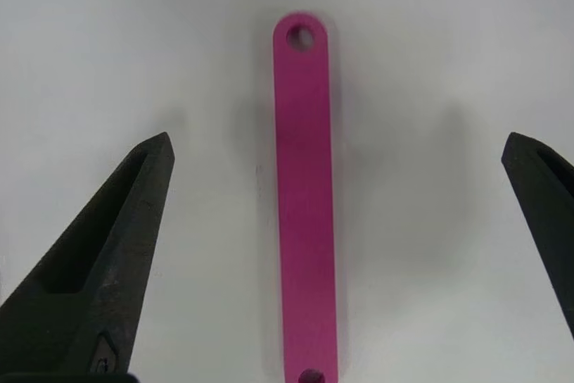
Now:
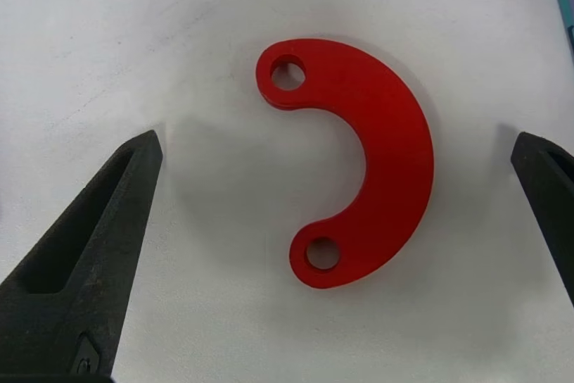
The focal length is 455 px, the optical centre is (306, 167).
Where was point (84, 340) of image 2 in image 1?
on the gripper
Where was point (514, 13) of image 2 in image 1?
out of view
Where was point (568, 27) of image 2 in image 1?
out of view
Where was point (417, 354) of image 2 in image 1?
out of view
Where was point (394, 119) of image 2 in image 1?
out of view
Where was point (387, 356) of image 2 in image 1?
out of view
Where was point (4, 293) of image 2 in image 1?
on the gripper
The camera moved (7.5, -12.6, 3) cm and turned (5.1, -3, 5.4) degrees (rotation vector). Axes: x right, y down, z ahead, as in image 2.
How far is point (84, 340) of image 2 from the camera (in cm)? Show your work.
Same point in image 1: it moves with the camera, so can't triangulate
Estimated depth ≈ 7.6 cm
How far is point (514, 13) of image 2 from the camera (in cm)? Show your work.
Same point in image 1: out of view, so can't triangulate
Estimated depth ≈ 13.5 cm
